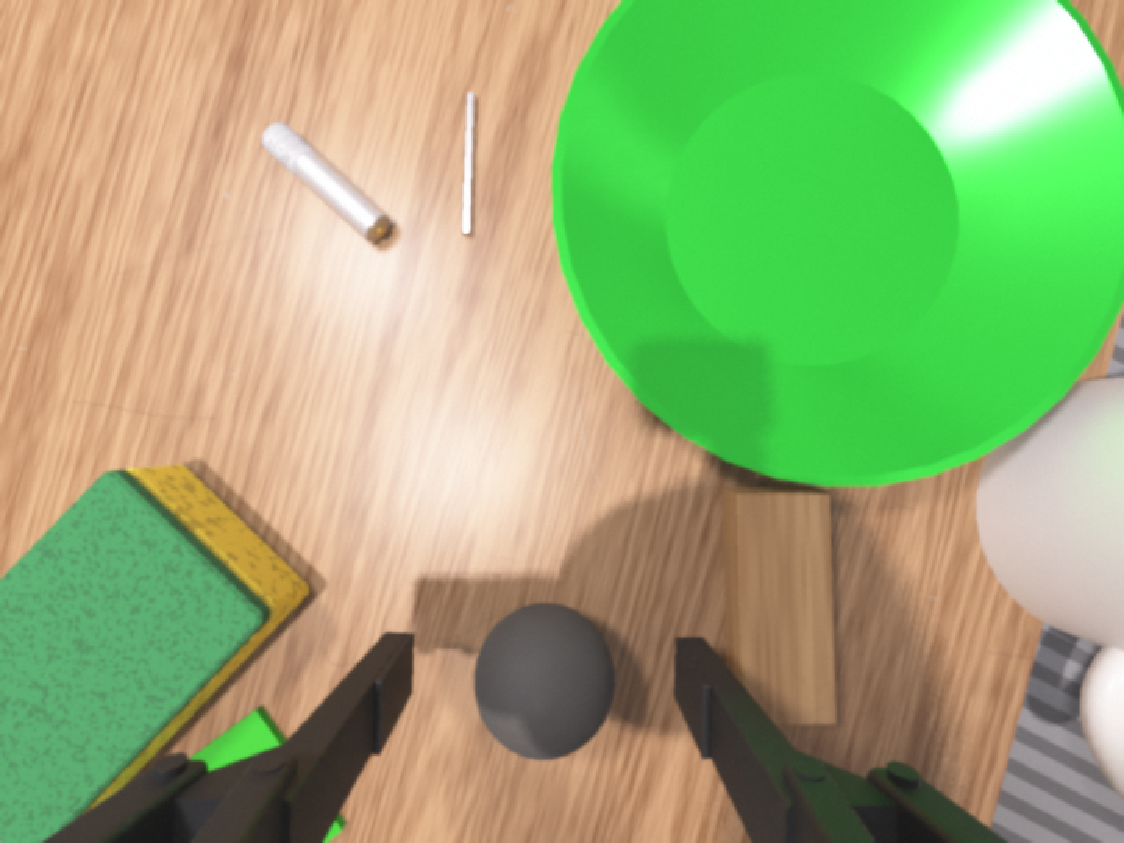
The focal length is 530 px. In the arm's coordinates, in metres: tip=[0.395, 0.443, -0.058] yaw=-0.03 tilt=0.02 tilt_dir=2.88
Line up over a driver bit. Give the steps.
Driver bit: pixel (469, 164)
Spot straight below the gripper: (547, 630)
Offset right in the picture ≈ -0.029 m
Offset up in the picture ≈ 0.148 m
Picture right, in the arm's axes = (cos(yaw), sin(yaw)) = (cos(-0.03), sin(-0.03)) = (1.000, -0.030)
Picture up, in the arm's axes = (-sin(yaw), cos(yaw)) = (0.030, 1.000)
Move = offset right · picture right + offset up · picture up = -0.029 · (1.000, -0.030) + 0.148 · (0.030, 1.000) = (-0.025, 0.149) m
Goal = tip + move = (0.395, 0.443) + (-0.025, 0.149) = (0.370, 0.592) m
Length of the move = √((-0.025)² + 0.149²) = 0.151 m
Lined up before the move (within 0.02 m)? 0.151 ≥ 0.02, so no
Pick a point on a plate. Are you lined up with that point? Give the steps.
Plate: pixel (843, 224)
Spot straight below the gripper: (547, 630)
Offset right in the picture ≈ 0.090 m
Offset up in the picture ≈ 0.133 m
Picture right, in the arm's axes = (cos(yaw), sin(yaw)) = (cos(-0.03), sin(-0.03)) = (1.000, -0.030)
Picture up, in the arm's axes = (-sin(yaw), cos(yaw)) = (0.030, 1.000)
Move = offset right · picture right + offset up · picture up = 0.090 · (1.000, -0.030) + 0.133 · (0.030, 1.000) = (0.094, 0.130) m
Goal = tip + move = (0.395, 0.443) + (0.094, 0.130) = (0.489, 0.573) m
Length of the move = √(0.094² + 0.130²) = 0.160 m
Lined up (within 0.02 m)? 0.160 ≥ 0.02, so no
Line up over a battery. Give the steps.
Battery: pixel (325, 181)
Spot straight below the gripper: (547, 630)
Offset right in the picture ≈ -0.072 m
Offset up in the picture ≈ 0.138 m
Picture right, in the arm's axes = (cos(yaw), sin(yaw)) = (cos(-0.03), sin(-0.03)) = (1.000, -0.030)
Picture up, in the arm's axes = (-sin(yaw), cos(yaw)) = (0.030, 1.000)
Move = offset right · picture right + offset up · picture up = -0.072 · (1.000, -0.030) + 0.138 · (0.030, 1.000) = (-0.068, 0.140) m
Goal = tip + move = (0.395, 0.443) + (-0.068, 0.140) = (0.327, 0.583) m
Length of the move = √((-0.068)² + 0.140²) = 0.156 m
Lined up before the move (within 0.02 m)? 0.156 ≥ 0.02, so no
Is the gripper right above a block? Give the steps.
Block: pixel (781, 600)
Spot straight below the gripper: (547, 630)
Offset right in the picture ≈ 0.068 m
Offset up in the picture ≈ 0.017 m
Picture right, in the arm's axes = (cos(yaw), sin(yaw)) = (cos(-0.03), sin(-0.03)) = (1.000, -0.030)
Picture up, in the arm's axes = (-sin(yaw), cos(yaw)) = (0.030, 1.000)
Move = offset right · picture right + offset up · picture up = 0.068 · (1.000, -0.030) + 0.017 · (0.030, 1.000) = (0.069, 0.015) m
Goal = tip + move = (0.395, 0.443) + (0.069, 0.015) = (0.464, 0.458) m
Length of the move = √(0.069² + 0.015²) = 0.071 m
Lined up (within 0.02 m)? 0.071 ≥ 0.02, so no
